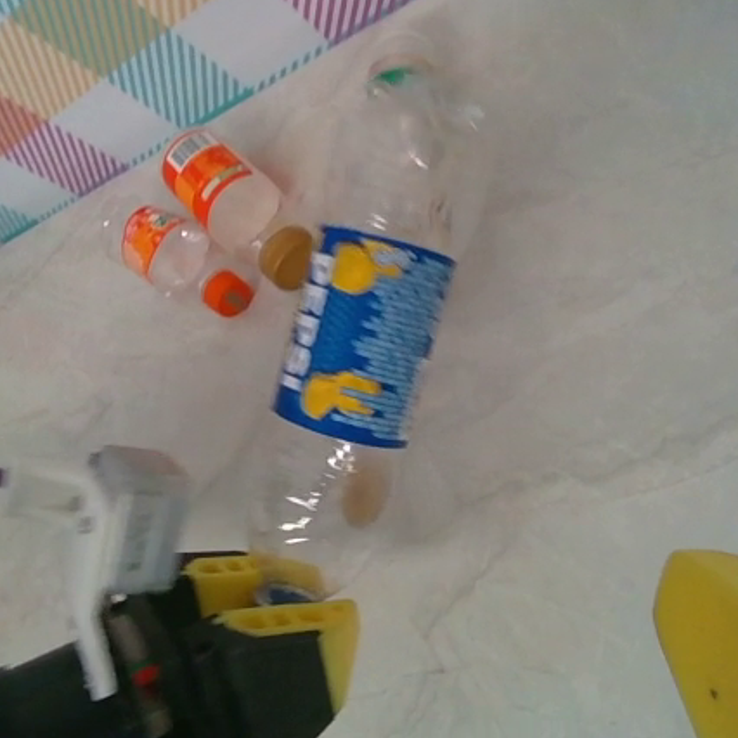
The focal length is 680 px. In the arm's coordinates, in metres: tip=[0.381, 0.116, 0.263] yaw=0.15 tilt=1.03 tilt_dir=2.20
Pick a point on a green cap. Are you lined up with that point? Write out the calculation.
Green cap: pixel (399, 80)
Where the gripper would land if it went straight down: (694, 608)
Error right in the image ≈ -0.082 m
Error up in the image ≈ 0.285 m
Image right, in the arm's axes = (cos(yaw), sin(yaw)) = (cos(0.15), sin(0.15)) = (0.989, 0.149)
Image up, in the arm's axes = (-sin(yaw), cos(yaw)) = (-0.149, 0.989)
Move = error right × image right + error up × image up = -0.082 × (0.989, 0.149) + 0.285 × (-0.149, 0.989) = (-0.124, 0.270) m
Goal = tip + move = (0.381, 0.116) + (-0.124, 0.270) = (0.257, 0.386) m
Distance to move = √((-0.124)² + 0.270²) = 0.297 m
Lined up (within 0.02 m)? 0.297 ≥ 0.02, so no
